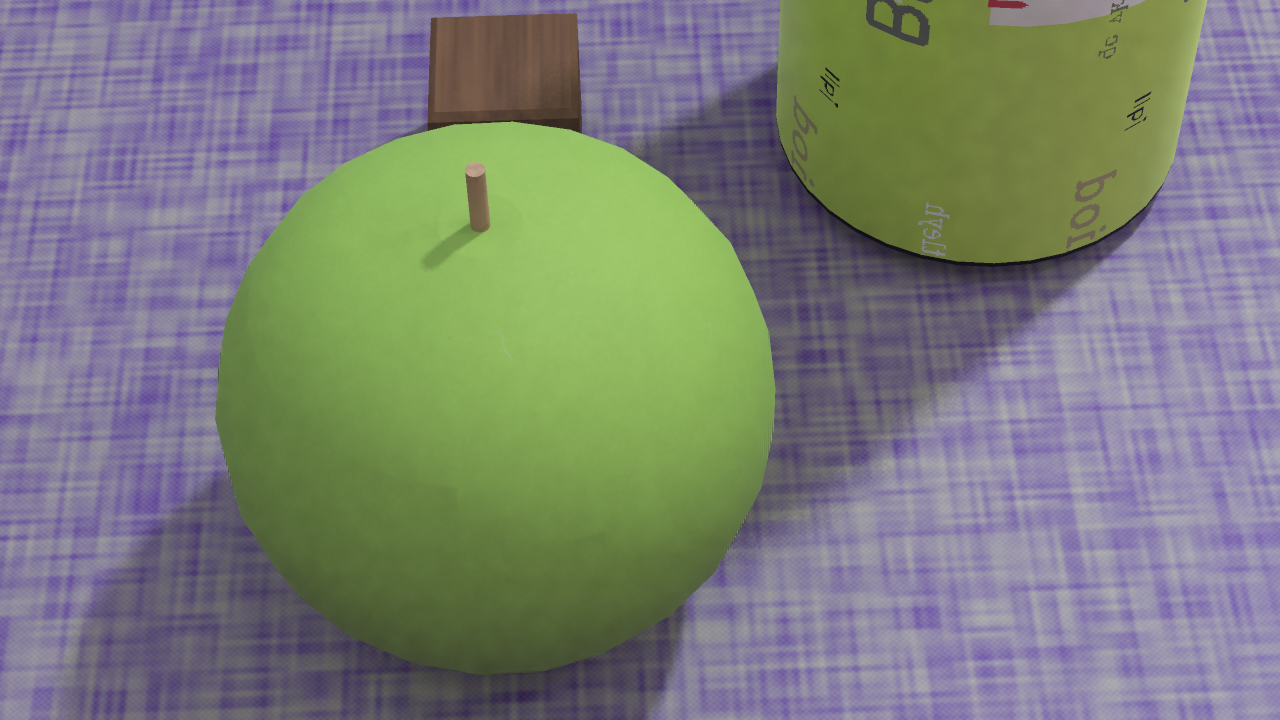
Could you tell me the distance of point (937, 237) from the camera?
0.400 m

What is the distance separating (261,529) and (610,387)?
0.053 m

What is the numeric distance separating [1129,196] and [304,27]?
0.479 ft

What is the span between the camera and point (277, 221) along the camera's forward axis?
0.418m

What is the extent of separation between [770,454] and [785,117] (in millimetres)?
60

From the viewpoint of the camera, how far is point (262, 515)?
0.331 m

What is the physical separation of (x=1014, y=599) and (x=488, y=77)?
0.382 ft

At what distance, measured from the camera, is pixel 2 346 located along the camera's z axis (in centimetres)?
40.2

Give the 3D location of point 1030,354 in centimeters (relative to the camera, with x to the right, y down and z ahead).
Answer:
(6.1, -0.1, 39.7)

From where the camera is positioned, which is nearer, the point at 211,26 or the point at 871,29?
the point at 871,29

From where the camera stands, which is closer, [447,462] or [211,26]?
[447,462]

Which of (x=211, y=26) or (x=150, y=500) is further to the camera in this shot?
(x=211, y=26)

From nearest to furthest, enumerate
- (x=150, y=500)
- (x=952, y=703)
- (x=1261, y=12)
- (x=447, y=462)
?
(x=447, y=462), (x=952, y=703), (x=150, y=500), (x=1261, y=12)

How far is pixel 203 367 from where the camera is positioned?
1.308ft

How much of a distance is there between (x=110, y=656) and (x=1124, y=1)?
0.172 m

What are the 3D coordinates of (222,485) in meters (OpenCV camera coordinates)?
(-0.063, 0.019, 0.384)

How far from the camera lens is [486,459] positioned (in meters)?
0.313

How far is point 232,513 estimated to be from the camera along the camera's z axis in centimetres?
38.1

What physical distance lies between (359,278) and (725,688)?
0.275ft

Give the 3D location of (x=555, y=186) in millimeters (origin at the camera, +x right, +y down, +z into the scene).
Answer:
(-11, -22, 328)

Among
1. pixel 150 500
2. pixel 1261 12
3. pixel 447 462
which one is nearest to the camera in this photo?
pixel 447 462

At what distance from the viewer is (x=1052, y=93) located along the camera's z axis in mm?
374

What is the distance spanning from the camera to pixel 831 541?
1.233 feet
